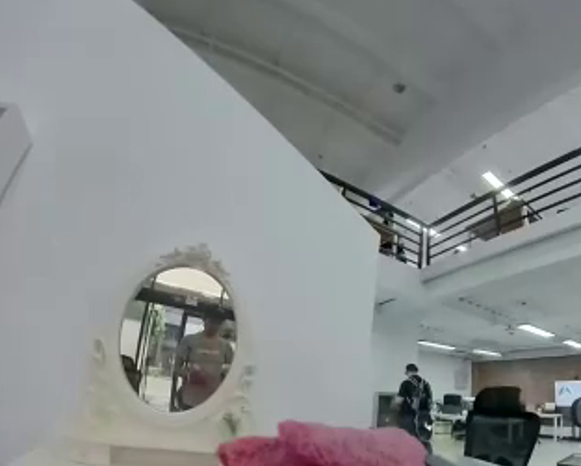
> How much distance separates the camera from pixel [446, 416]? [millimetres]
4615 mm.
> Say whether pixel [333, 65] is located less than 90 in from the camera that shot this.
No.
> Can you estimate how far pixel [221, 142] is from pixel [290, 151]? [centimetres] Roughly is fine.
40 cm.
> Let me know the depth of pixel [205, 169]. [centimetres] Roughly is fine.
158 cm.
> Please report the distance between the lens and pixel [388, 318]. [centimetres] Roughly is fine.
527 cm.
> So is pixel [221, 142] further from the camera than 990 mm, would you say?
Yes.
